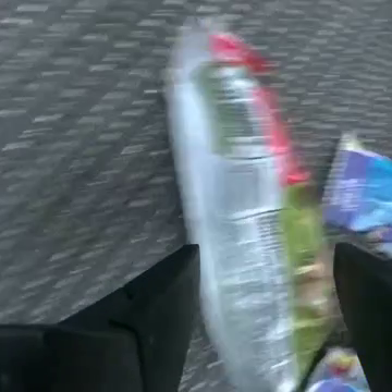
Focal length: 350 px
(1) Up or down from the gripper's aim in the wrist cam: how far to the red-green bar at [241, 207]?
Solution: up 0.017 m
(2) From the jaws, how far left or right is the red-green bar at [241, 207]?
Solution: left 0.009 m
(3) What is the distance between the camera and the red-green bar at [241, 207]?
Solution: 0.105 m
